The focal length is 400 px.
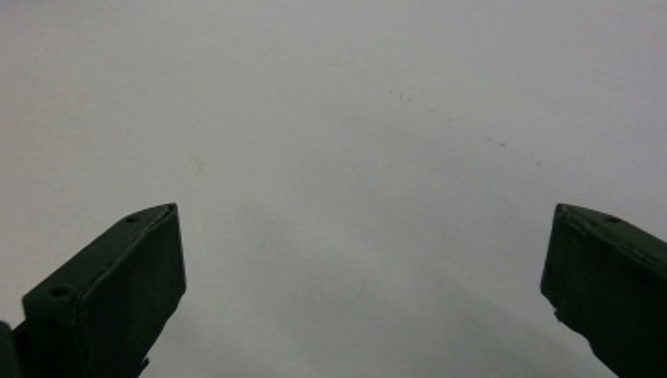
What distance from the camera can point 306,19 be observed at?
8.33 inches

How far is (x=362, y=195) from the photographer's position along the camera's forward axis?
0.483 ft

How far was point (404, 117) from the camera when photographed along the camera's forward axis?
170mm

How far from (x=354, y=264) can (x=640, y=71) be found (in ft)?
0.536

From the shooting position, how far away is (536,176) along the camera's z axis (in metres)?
0.151

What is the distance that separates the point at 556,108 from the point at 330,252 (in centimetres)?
11.7

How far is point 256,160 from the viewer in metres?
0.157

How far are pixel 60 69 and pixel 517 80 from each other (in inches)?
8.47

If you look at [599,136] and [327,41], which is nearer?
[599,136]

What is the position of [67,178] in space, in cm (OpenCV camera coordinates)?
(-10.3, -0.4, 15.3)

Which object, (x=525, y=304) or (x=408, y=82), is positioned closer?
(x=525, y=304)

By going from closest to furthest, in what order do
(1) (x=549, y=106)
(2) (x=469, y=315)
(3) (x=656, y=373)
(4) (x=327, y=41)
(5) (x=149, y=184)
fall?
(3) (x=656, y=373) → (2) (x=469, y=315) → (5) (x=149, y=184) → (1) (x=549, y=106) → (4) (x=327, y=41)

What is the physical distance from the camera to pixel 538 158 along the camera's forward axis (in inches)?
6.18

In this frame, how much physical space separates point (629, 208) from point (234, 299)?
13.9 centimetres

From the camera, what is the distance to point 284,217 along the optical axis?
0.466 ft

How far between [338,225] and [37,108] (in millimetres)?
146

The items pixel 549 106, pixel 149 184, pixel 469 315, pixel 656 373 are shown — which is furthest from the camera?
pixel 549 106

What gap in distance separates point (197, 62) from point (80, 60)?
59 mm

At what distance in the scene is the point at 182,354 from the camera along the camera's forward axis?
4.55 inches

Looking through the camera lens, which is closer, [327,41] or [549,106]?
[549,106]

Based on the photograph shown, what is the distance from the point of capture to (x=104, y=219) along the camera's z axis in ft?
0.466

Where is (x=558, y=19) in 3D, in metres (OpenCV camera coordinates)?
(0.116, -0.088, 0.210)

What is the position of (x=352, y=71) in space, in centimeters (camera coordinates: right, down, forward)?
(0.9, -5.4, 18.7)
